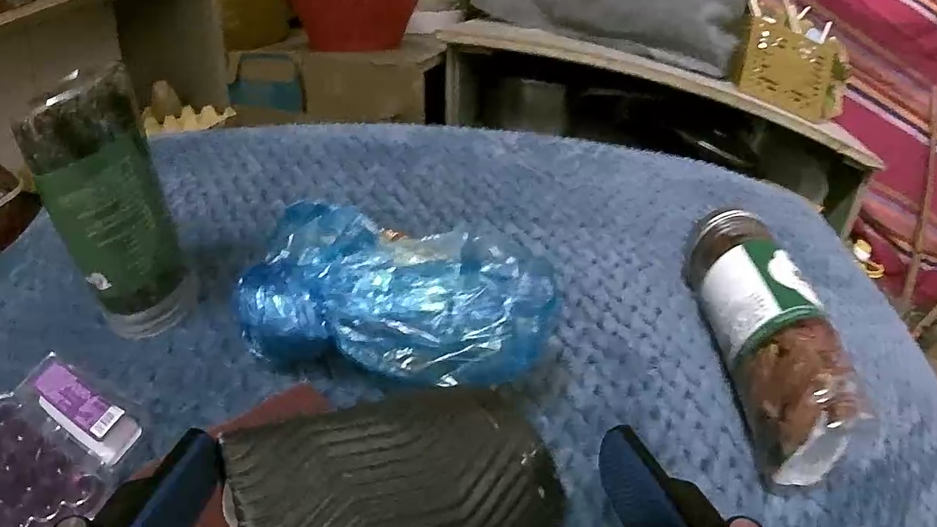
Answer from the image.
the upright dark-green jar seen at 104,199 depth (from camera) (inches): 6.4
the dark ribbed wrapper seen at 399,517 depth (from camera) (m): 0.095
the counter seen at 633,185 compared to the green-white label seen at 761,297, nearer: green-white label
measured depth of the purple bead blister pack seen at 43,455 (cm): 14.6
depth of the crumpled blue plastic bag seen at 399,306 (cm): 16.0
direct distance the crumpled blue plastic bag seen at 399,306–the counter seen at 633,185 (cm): 25.0
